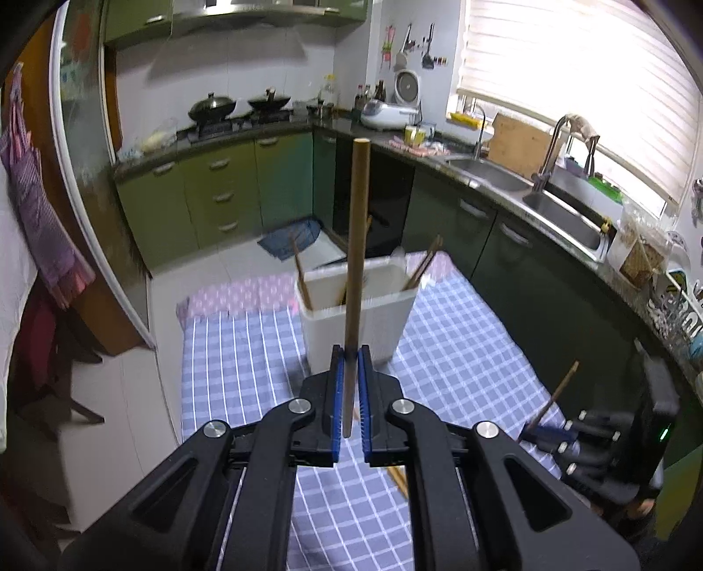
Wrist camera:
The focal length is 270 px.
how much farther the spot at pixel 411,215 is than the spot at pixel 331,417:
109 cm
sensor-to-sink counter at 558,211 distance:
82 cm
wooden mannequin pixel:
not in frame
distance from the white slotted utensil holder at 382,325 to the spot at pixel 240,255:
163 cm
